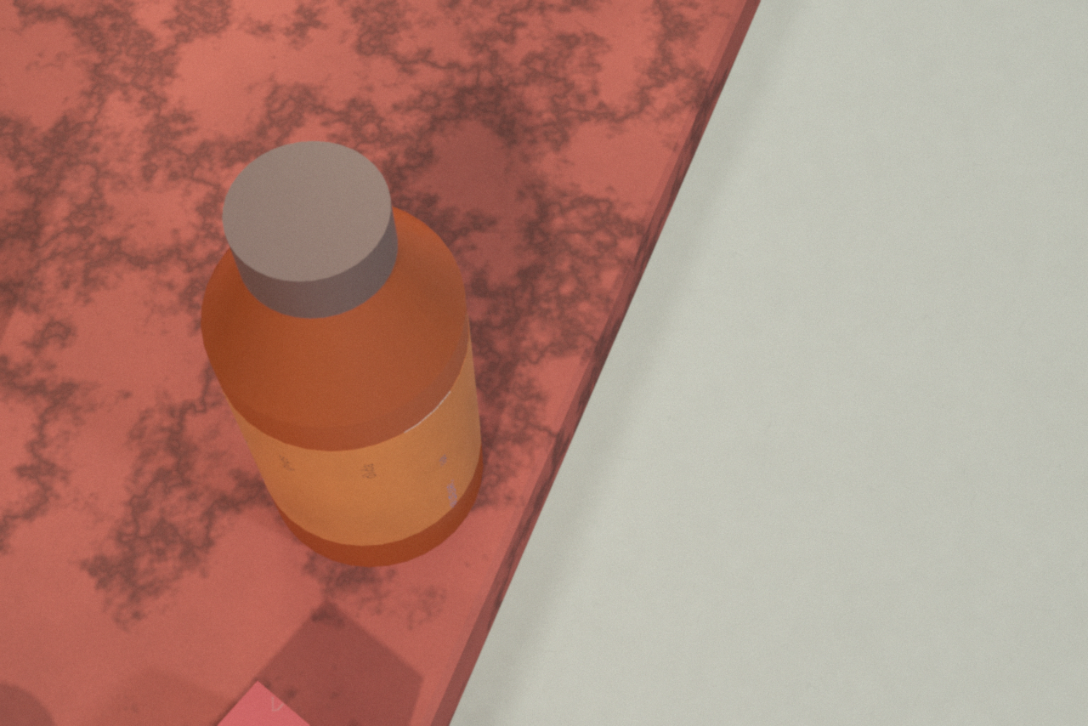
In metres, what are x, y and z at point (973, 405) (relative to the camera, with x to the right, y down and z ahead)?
(0.386, 0.038, 1.278)

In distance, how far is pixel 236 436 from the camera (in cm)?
35.8

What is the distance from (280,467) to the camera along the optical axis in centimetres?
29.7

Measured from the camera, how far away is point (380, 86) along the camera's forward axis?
0.409m

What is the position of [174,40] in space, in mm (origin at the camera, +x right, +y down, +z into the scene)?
(-109, -95, 418)

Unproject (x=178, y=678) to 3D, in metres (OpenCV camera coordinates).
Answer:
(-0.085, 0.073, 0.329)

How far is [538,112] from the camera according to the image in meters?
0.405

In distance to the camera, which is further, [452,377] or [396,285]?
[452,377]

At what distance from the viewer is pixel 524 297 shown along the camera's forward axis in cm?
37.6

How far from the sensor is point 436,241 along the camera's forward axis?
11.31 inches

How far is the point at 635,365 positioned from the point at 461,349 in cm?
101.9

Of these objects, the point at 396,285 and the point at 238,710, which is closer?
the point at 396,285

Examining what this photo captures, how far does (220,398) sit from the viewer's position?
363 mm

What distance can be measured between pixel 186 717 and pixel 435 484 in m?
0.080

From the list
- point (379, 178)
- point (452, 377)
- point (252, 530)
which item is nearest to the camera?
point (379, 178)

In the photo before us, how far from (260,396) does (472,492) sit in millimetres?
84

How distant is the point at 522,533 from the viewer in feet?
1.180

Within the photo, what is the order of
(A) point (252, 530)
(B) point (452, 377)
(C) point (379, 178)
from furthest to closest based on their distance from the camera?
(A) point (252, 530) > (B) point (452, 377) > (C) point (379, 178)

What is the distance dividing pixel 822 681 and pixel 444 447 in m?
0.926

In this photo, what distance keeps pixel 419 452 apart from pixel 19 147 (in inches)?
7.06

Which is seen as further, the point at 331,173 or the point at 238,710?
the point at 238,710

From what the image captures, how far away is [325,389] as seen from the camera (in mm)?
267

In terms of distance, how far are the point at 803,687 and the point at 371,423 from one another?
3.128ft
